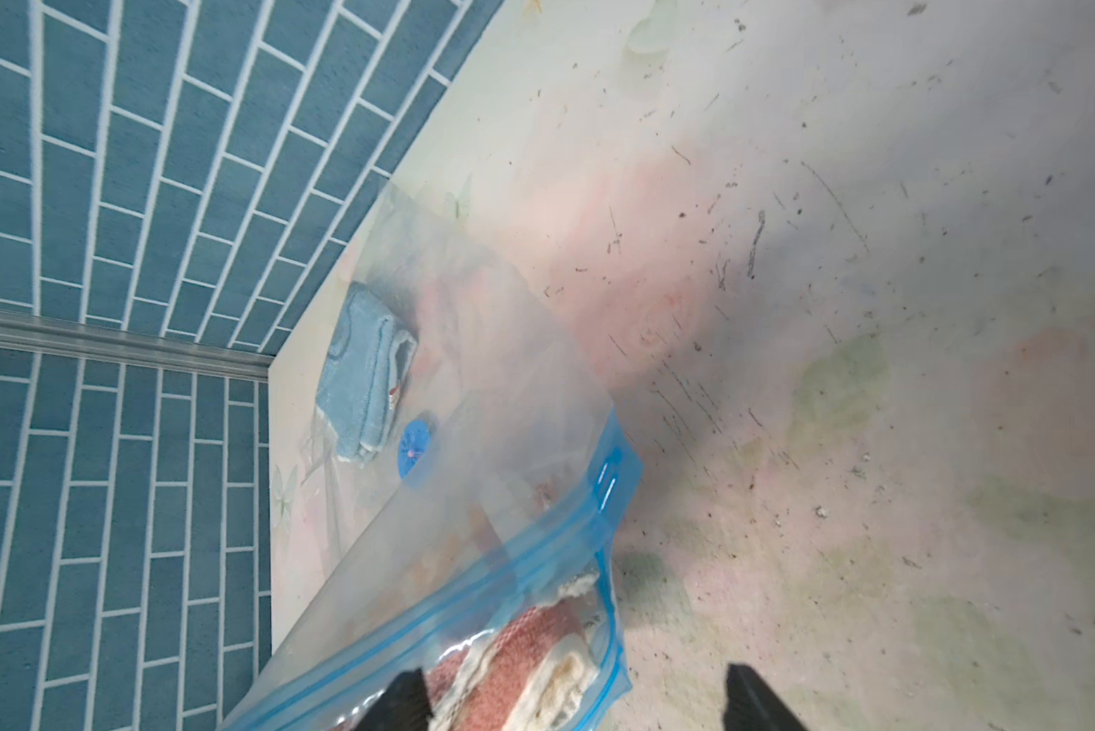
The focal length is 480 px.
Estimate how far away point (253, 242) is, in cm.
57.9
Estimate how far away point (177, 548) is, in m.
0.640
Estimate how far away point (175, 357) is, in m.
0.708
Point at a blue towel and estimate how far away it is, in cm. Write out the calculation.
Pixel: (370, 352)
Endpoints: (338, 457), (385, 306)
Size in the image = sqrt((385 - 338)^2 + (457 - 306)^2) = 158 px
Physical size: about 16.1 cm
Distance from the camera = focal length * physical size / size in the image = 480 * 16.1 / 158 = 48.9 cm
